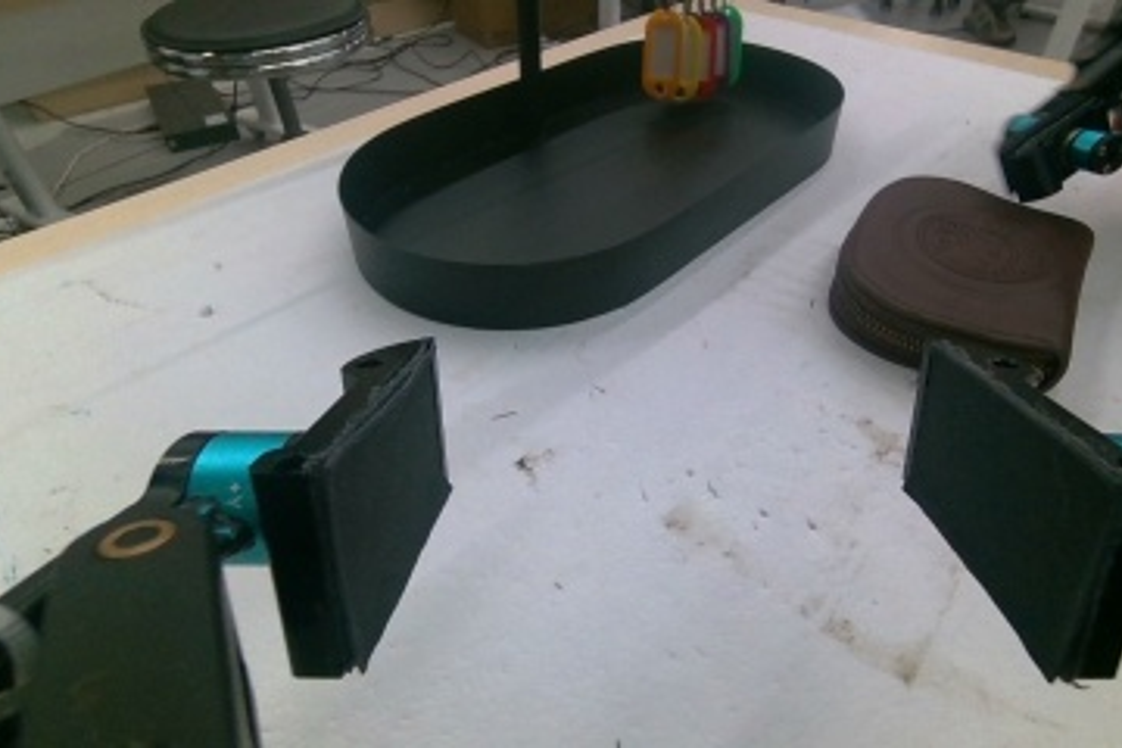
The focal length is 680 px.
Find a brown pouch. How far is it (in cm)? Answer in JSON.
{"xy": [958, 263], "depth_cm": 25.1}
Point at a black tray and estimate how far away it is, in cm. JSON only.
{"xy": [537, 197], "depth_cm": 33.4}
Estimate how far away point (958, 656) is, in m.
0.164
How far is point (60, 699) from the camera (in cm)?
4.6
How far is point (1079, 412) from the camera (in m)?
0.229
